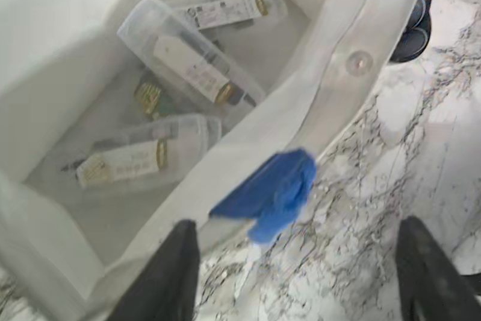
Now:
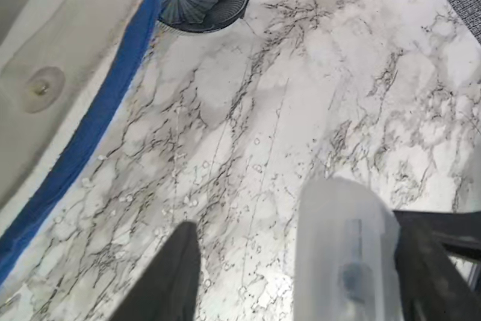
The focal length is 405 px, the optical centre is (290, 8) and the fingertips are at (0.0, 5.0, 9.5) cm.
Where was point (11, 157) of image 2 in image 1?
[344, 101]
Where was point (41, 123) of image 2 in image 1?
[360, 81]
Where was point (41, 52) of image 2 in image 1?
[353, 42]
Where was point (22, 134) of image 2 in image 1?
[350, 89]
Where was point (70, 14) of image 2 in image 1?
[364, 22]
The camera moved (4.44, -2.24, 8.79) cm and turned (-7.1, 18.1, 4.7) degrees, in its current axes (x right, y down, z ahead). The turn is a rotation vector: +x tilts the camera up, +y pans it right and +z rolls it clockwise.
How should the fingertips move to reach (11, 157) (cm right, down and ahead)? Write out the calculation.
Same point in image 1: (344, 101)
Lens distortion: small
With the camera's turn undone = (344, 101) rotated by (7.1, -18.1, -4.7) degrees = (220, 50)
Parallax in x = 220 - 11 = 209 px
Pixels from centre = 220 - 290 = -70 px
Depth = (focal length * move right - pixels from centre * move ahead) / parallax = (405 * 4.44 - (-70) * 8.79) / 209 = (1798.2 - (-615.3)) / 209 = 2413.5 / 209 = 11.5 cm
Right of the camera ≈ -7.9 cm
Down from the camera ≈ 4.0 cm
From the fingertips = (right, down, depth) - fingertips = (-7.9, 4.0, 11.5) - (0.0, 5.0, 9.5) = (-7.9, -1.0, 2.0) cm
If I closed now, would that point be between the fingertips? no
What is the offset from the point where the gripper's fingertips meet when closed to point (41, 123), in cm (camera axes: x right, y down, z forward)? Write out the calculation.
Same point in image 1: (360, 81)
Lens distortion: small
With the camera's turn undone = (360, 81) rotated by (7.1, -18.1, -4.7) degrees = (234, 29)
Parallax in x = 234 - 41 = 193 px
Pixels from centre = 234 - 290 = -56 px
Depth = (focal length * move right - pixels from centre * move ahead) / parallax = (405 * 4.44 - (-56) * 8.79) / 193 = (1798.2 - (-492.24)) / 193 = 2290.44 / 193 = 11.9 cm
Right of the camera ≈ -7.3 cm
Down from the camera ≈ 3.2 cm
From the fingertips = (right, down, depth) - fingertips = (-7.3, 3.2, 11.9) - (0.0, 5.0, 9.5) = (-7.3, -1.8, 2.4) cm
If I closed now, would that point be between the fingertips? no
